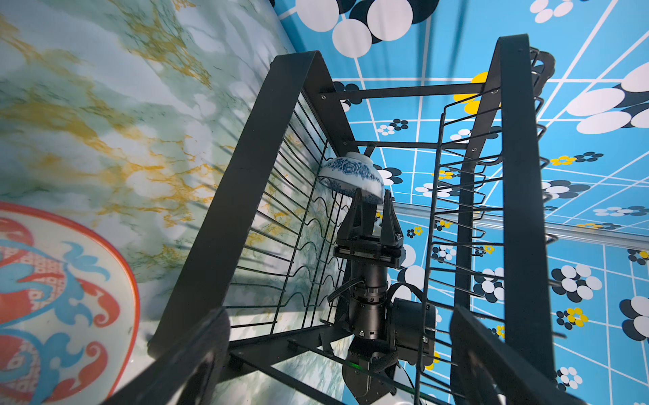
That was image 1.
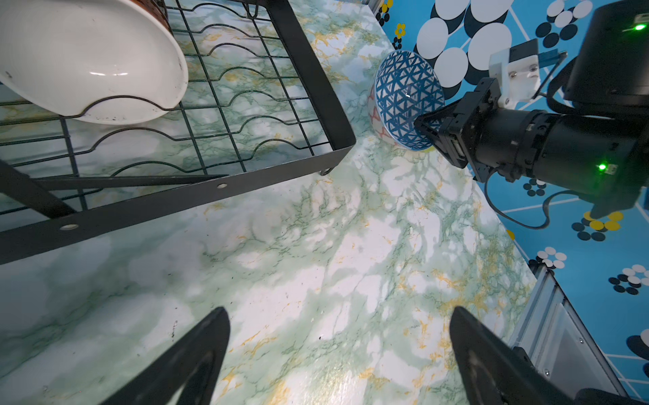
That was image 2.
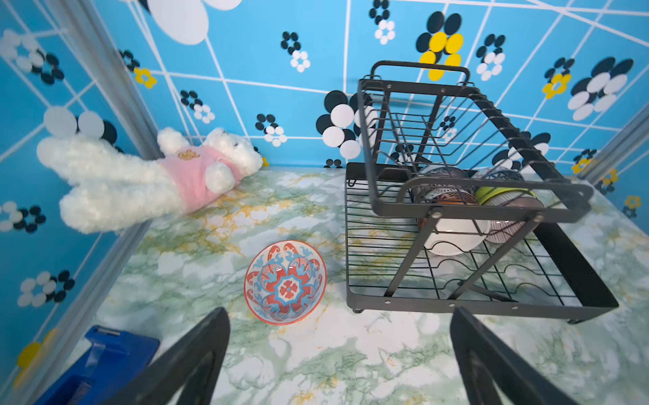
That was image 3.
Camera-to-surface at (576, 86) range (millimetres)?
Approximately 514 mm.
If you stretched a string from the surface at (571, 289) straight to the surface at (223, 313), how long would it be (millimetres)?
Approximately 601 mm.
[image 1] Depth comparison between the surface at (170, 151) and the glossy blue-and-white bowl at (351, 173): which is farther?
The glossy blue-and-white bowl at (351, 173).
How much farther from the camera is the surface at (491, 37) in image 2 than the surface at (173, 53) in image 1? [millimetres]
273 mm.
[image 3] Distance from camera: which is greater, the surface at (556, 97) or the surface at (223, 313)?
The surface at (556, 97).
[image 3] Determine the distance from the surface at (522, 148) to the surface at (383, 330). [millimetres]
Approximately 305 mm.
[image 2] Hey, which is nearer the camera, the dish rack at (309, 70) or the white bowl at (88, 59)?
The white bowl.
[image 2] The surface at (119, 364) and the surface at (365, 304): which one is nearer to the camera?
The surface at (119, 364).
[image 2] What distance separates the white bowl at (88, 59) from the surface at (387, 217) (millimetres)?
Approximately 372 mm.
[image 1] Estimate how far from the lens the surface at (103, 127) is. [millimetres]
Approximately 142 mm.
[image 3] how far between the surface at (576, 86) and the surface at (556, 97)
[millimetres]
Approximately 40 mm.
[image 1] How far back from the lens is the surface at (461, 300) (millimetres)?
Approximately 284 mm.
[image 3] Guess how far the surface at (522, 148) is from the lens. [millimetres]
Approximately 269 mm.
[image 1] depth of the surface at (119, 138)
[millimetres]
Approximately 149 mm.
